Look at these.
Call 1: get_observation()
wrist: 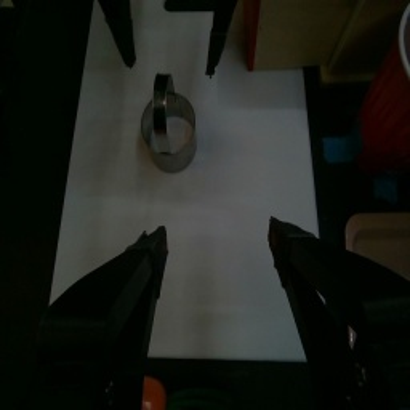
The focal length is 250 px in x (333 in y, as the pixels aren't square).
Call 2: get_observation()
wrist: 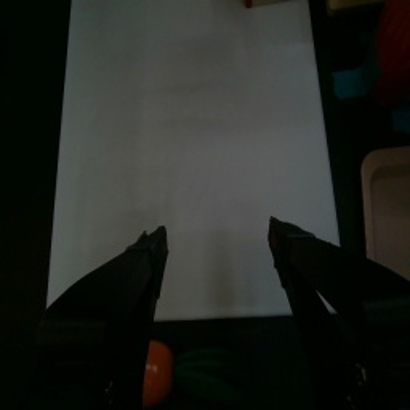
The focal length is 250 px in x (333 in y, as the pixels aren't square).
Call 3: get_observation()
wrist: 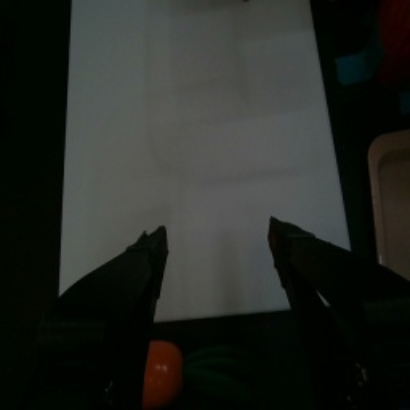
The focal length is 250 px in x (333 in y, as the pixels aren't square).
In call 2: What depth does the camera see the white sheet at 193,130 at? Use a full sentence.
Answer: The white sheet at 193,130 is at a depth of 0.247 m.
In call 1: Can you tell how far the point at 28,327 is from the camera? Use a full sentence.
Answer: From where the picture was taken, the point at 28,327 is about 0.241 m away.
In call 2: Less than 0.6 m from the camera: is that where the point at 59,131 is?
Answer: Yes.
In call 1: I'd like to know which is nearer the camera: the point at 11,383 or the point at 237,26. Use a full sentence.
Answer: For the point at 11,383 versus the point at 237,26, closer to the camera is the point at 11,383.
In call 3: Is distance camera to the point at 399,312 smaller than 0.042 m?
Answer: No.
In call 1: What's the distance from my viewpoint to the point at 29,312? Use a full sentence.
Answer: The camera depth at the point at 29,312 is 0.243 m.
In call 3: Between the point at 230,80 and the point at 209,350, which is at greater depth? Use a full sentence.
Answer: Of the point at 230,80 and the point at 209,350, the camera is farther from the point at 230,80.
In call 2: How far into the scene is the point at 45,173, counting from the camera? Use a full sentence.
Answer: The camera is separated from the point at 45,173 by 0.255 m.
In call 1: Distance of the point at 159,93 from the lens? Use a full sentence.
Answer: The picture puts the point at 159,93 at a depth of 0.215 m.
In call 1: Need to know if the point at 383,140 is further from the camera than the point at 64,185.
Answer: No.
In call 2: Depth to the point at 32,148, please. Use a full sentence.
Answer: The camera's distance to the point at 32,148 comes out to 0.263 m.
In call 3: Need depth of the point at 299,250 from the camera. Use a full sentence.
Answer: The point at 299,250 appears at a camera distance of 0.107 m.
